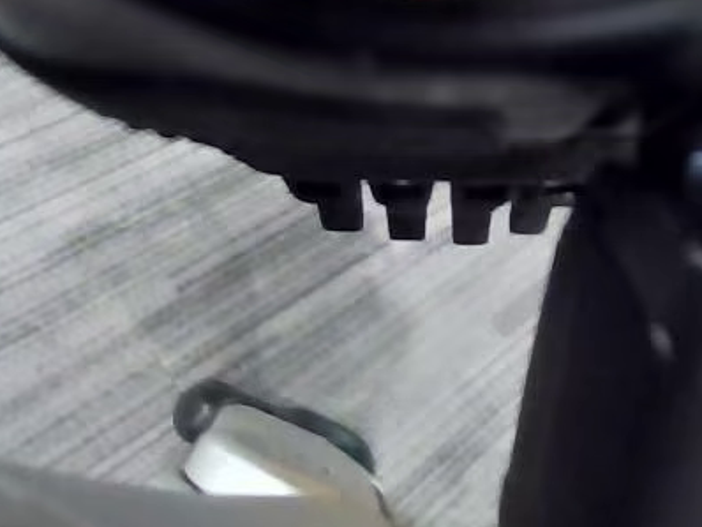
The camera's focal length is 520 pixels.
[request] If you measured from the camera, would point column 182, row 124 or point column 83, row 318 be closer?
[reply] point column 182, row 124
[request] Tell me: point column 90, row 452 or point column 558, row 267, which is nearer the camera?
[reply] point column 558, row 267
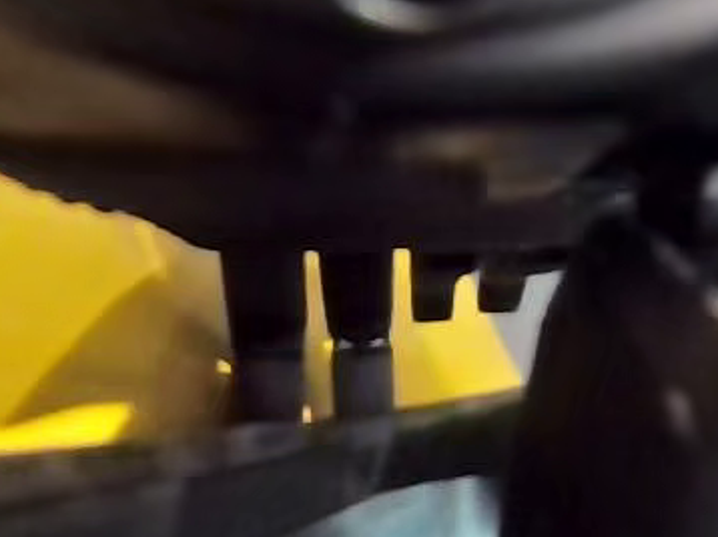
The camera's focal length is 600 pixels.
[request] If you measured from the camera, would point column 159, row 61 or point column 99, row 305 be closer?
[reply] point column 159, row 61
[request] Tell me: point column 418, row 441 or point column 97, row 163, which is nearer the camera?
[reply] point column 97, row 163
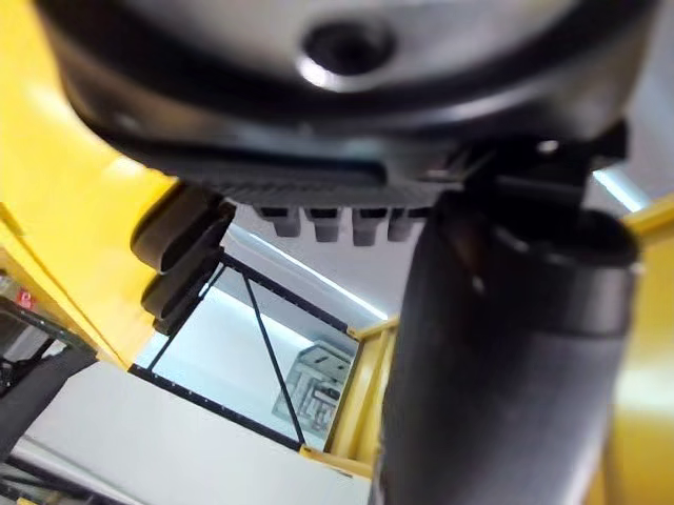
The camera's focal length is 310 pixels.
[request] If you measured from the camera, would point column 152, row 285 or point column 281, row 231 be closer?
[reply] point column 281, row 231
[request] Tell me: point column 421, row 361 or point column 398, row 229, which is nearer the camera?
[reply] point column 421, row 361
